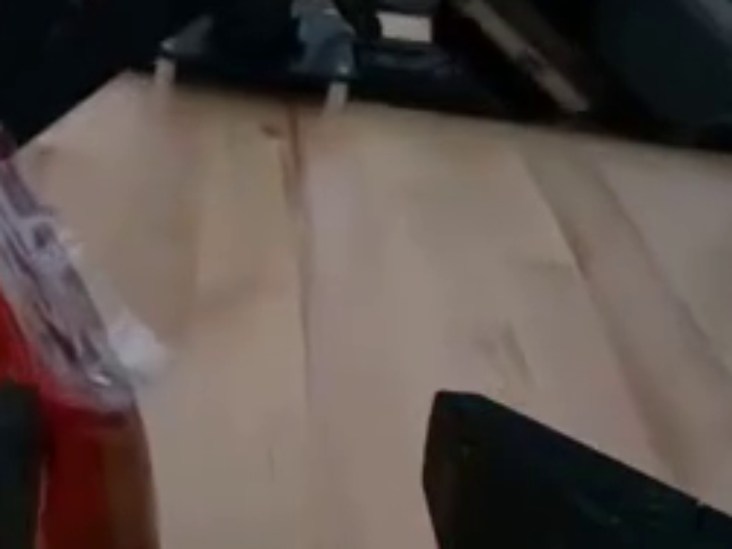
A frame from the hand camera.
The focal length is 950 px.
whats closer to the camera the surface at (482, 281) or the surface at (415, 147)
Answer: The surface at (482, 281)
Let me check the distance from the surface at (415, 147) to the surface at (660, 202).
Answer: Approx. 13.7 centimeters
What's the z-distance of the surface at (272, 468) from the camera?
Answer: Approx. 32.4 centimeters
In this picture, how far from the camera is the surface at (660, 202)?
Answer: Approx. 57.1 centimeters
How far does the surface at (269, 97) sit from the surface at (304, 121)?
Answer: Approx. 3.5 centimeters
